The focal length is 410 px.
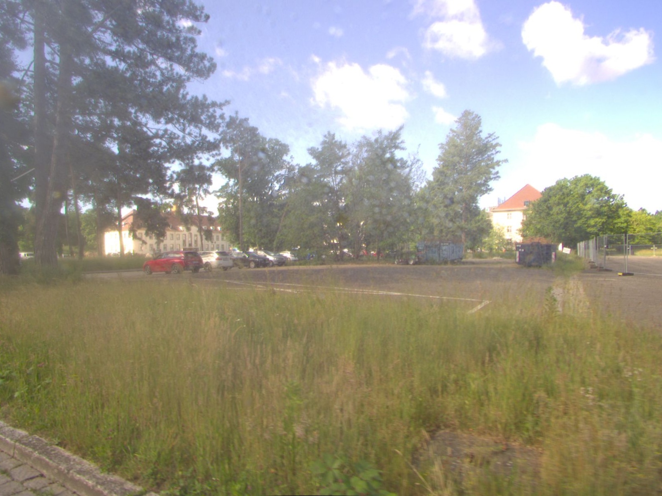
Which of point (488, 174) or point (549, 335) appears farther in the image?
point (488, 174)

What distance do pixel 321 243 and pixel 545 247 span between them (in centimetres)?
1553

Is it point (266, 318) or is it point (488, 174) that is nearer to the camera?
point (266, 318)

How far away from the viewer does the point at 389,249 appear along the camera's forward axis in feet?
103

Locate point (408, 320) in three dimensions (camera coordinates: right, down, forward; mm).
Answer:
(932, 840, 4913)

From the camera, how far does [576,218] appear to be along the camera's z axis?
68.2 m

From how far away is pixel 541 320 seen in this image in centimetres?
509

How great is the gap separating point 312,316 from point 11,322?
4.10 meters

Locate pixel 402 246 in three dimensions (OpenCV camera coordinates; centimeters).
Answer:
(561, -13, 3239)

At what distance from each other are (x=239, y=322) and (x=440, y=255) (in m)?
27.7

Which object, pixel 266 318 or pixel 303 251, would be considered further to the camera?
pixel 303 251

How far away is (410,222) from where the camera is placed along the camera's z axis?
32936 mm

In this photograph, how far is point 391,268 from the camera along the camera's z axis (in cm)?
2546

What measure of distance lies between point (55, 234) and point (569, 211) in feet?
237

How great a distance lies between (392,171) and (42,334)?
31424 millimetres

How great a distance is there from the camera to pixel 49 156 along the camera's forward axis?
16106 mm

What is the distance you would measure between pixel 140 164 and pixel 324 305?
16.0 meters

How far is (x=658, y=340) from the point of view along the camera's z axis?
5.22m

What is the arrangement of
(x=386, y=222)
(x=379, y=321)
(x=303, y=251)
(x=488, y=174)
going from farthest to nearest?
(x=488, y=174) > (x=303, y=251) > (x=386, y=222) > (x=379, y=321)

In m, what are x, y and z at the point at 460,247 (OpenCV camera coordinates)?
(11.17, -0.04, 35.81)

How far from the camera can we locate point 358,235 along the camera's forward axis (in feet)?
110

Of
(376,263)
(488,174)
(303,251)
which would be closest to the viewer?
(376,263)

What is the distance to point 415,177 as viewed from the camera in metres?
31.1
